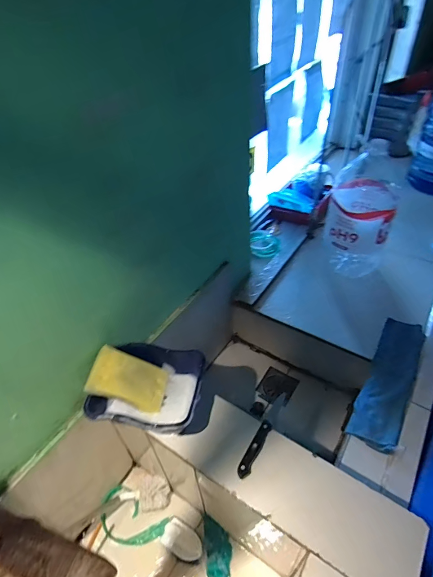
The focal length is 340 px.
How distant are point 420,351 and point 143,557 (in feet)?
2.905

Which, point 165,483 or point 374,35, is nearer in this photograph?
point 165,483

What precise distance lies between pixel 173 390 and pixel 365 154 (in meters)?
0.867

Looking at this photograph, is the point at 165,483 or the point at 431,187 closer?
the point at 165,483

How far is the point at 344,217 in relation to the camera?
105.3 centimetres

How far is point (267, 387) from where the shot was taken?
1.151 metres

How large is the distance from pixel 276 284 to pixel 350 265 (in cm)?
28.4

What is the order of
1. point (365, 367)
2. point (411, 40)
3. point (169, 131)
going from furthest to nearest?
1. point (411, 40)
2. point (365, 367)
3. point (169, 131)

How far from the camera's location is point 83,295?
79.0cm

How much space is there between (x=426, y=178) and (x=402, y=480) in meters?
1.405

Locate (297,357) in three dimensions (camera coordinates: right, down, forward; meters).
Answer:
(0.268, 0.230, 1.134)

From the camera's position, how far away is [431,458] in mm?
707

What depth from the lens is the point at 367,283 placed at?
118.2 centimetres

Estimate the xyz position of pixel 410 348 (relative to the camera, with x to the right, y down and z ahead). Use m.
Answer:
(0.549, 0.170, 0.969)

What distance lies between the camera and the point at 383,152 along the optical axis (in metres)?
0.974

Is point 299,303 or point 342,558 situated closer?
point 342,558

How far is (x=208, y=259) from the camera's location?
960mm

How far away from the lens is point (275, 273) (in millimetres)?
1200

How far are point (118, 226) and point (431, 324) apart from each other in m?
0.927

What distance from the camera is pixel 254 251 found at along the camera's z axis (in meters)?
1.299

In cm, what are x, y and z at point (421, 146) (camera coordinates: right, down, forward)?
(94.2, -65.0, 157.1)

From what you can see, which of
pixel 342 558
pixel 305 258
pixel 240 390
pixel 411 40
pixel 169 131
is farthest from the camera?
pixel 411 40

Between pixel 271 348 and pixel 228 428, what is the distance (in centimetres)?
55.6
